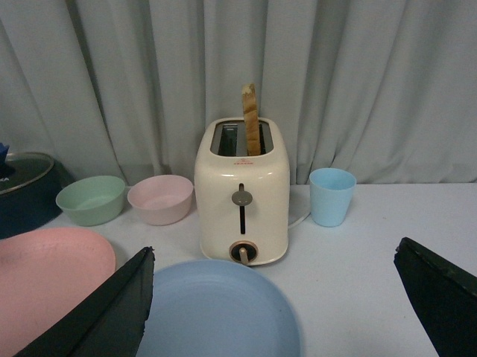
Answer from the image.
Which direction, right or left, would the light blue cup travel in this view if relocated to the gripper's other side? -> left
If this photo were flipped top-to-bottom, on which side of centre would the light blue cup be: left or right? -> right
